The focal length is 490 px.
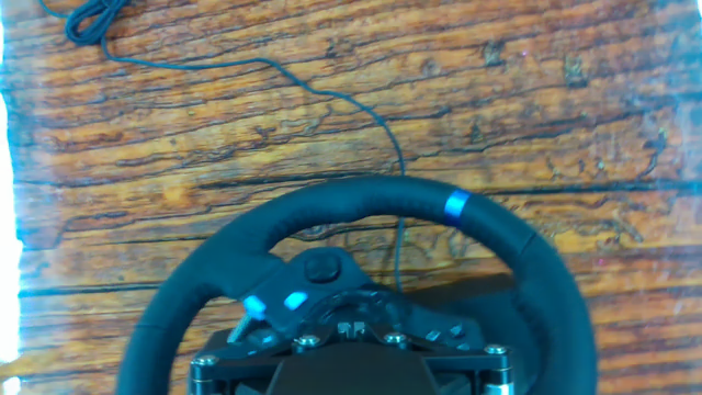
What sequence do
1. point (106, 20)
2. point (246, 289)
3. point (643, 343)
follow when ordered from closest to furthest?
1. point (246, 289)
2. point (643, 343)
3. point (106, 20)

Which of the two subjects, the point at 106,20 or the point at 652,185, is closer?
the point at 652,185

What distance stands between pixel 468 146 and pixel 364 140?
3.82 inches

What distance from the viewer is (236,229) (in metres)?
0.359

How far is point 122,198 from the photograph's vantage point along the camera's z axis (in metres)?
0.480

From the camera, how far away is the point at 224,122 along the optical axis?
1.563ft

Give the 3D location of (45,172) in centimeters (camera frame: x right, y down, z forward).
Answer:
(-30.3, -3.1, 48.6)

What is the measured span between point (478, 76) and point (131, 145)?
1.109 ft

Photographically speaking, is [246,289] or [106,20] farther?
[106,20]

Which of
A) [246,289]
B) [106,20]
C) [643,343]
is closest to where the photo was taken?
[246,289]

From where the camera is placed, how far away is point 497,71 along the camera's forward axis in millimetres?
461

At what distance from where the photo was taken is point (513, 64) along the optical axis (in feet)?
1.510

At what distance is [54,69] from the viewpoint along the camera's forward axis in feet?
1.606

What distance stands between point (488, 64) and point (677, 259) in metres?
0.244

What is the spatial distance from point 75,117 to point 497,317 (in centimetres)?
43.0

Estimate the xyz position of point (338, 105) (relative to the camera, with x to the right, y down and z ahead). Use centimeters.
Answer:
(-1.6, -9.4, 46.9)

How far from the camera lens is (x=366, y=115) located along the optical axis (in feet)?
1.533

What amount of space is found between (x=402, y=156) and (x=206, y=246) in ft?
0.662

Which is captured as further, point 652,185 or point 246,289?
point 652,185

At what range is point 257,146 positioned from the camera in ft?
1.553

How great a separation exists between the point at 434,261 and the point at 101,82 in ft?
1.198

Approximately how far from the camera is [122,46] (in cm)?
48.5

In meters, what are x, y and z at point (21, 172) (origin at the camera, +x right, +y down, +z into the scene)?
(-0.328, -0.031, 0.487)
